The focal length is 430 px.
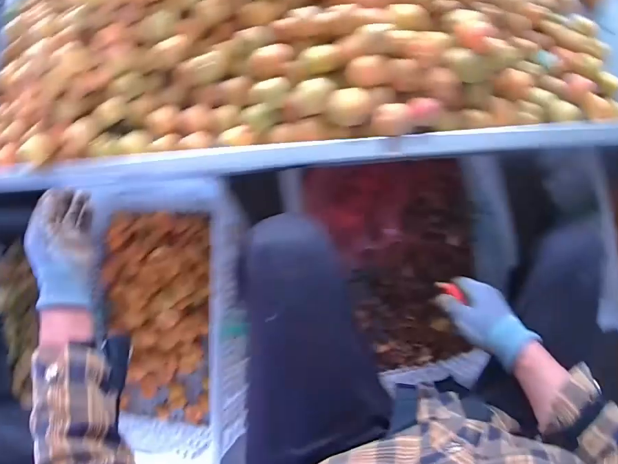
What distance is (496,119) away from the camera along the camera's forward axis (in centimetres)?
50.5

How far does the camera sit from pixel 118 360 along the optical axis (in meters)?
0.429

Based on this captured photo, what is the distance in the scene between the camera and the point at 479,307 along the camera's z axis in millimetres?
482

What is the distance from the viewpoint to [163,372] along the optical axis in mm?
871

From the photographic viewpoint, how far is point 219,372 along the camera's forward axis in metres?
0.647

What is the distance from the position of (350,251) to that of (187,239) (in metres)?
0.341

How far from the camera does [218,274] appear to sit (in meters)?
0.669

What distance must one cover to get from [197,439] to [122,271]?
0.393 meters

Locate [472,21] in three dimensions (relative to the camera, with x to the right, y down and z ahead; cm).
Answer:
(22.8, -26.5, 48.3)

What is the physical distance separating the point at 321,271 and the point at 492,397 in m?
0.277

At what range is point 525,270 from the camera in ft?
1.747

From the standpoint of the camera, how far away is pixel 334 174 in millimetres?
785

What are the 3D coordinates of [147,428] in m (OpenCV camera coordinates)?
(-0.328, 0.440, 0.806)

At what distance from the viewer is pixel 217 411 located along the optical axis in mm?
625

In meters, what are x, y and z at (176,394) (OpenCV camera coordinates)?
(-0.281, 0.373, 0.873)
